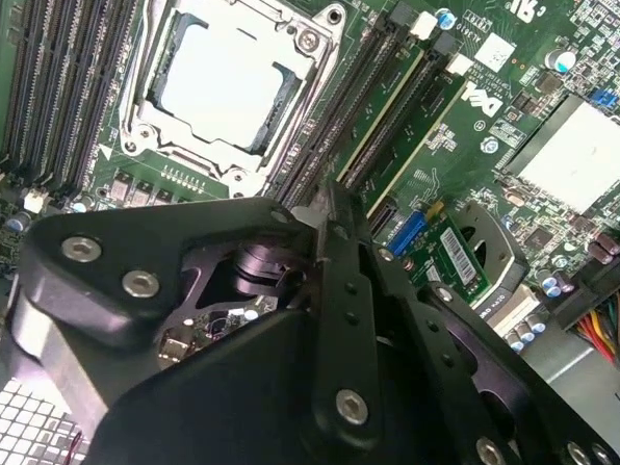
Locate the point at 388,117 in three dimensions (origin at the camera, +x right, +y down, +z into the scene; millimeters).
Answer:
(35, -51, 183)

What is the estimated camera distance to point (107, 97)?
18.1cm

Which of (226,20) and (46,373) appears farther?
(226,20)

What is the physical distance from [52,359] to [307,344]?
45 mm

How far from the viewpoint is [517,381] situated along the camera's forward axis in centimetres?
10.0

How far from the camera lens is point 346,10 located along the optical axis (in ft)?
0.54

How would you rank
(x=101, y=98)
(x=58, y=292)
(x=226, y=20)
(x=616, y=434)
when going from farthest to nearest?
(x=616, y=434) > (x=101, y=98) > (x=226, y=20) > (x=58, y=292)

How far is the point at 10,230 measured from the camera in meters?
0.22

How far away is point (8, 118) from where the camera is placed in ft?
0.60

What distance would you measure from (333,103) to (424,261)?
8.4cm

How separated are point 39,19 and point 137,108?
4.8 centimetres

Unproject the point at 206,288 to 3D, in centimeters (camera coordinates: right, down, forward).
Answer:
(-2.6, 1.4, 10.5)

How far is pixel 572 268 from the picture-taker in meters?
0.23

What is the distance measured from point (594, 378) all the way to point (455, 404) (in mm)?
202

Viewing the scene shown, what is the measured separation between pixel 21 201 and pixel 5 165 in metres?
0.02

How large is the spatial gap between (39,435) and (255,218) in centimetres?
16.7

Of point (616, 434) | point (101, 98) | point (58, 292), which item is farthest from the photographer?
point (616, 434)

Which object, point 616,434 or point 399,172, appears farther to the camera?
point 616,434

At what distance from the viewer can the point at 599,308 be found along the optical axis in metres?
0.22

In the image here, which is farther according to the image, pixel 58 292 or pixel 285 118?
pixel 285 118

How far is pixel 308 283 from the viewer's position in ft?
0.35

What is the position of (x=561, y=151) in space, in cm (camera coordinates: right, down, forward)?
(11.3, -3.7, 18.4)

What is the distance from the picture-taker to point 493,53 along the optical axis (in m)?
0.17
